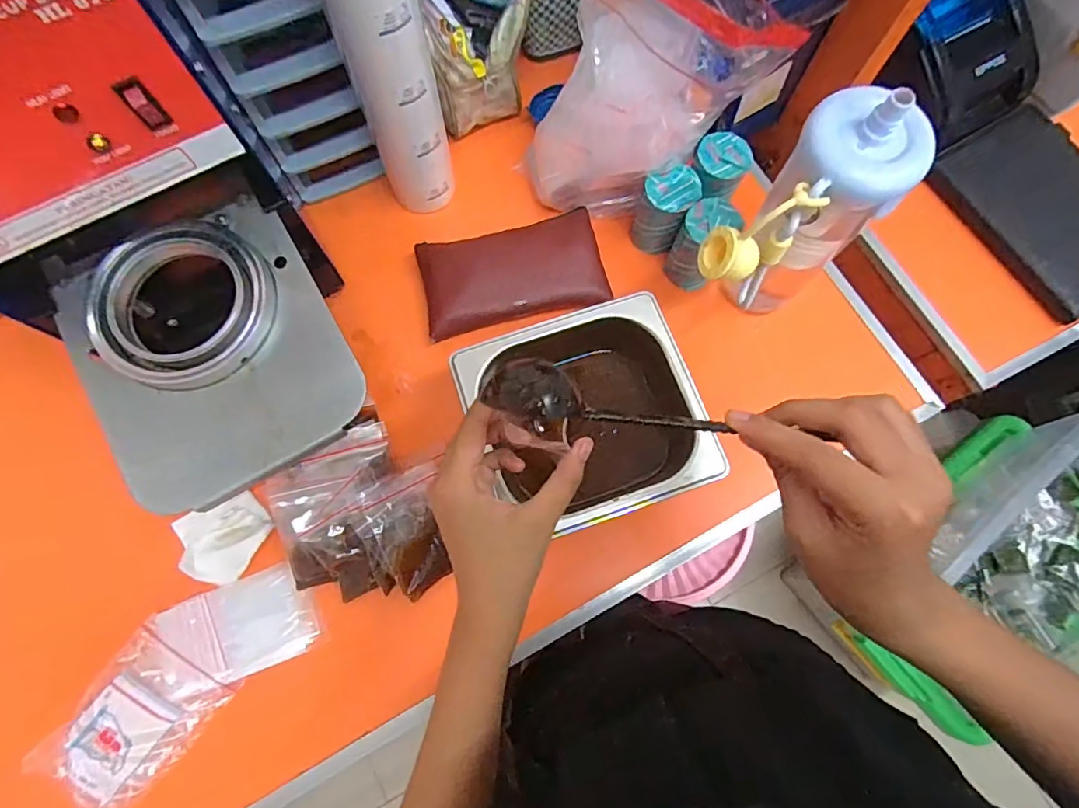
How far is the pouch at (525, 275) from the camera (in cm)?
54.9
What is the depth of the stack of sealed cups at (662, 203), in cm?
52.3
